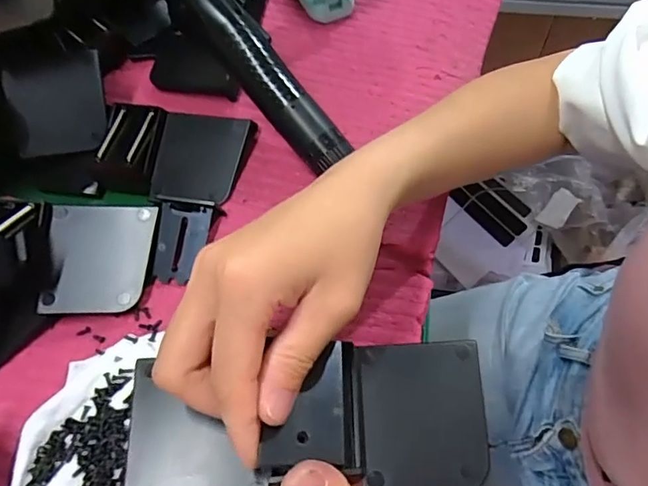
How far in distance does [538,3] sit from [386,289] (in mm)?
409

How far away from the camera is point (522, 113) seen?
0.311m

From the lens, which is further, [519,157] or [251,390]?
[519,157]

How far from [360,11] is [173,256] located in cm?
27.7

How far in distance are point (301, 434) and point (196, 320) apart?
66mm

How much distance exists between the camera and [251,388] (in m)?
0.209

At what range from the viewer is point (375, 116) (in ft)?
1.285

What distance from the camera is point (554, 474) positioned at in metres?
0.403

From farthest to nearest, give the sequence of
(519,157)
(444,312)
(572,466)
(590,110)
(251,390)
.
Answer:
(444,312)
(572,466)
(519,157)
(590,110)
(251,390)

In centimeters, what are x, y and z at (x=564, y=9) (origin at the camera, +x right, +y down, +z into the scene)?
(27.3, -26.7, 51.9)

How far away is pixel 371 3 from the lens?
455 mm

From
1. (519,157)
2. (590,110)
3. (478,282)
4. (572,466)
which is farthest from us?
(478,282)

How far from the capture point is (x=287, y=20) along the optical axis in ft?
1.495

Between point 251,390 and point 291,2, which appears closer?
point 251,390

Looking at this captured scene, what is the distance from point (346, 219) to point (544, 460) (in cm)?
31.9

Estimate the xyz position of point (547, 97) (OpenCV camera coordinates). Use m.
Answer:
(0.155, -0.101, 0.321)

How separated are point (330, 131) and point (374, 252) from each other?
0.151m

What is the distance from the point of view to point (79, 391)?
0.329m

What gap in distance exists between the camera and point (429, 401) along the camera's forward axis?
9.62 inches

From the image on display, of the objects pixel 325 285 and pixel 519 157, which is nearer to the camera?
pixel 325 285

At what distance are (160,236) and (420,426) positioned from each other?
0.709ft

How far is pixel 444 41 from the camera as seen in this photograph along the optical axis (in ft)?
1.393

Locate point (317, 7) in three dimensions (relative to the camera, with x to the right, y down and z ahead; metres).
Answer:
(-0.004, -0.208, 0.434)
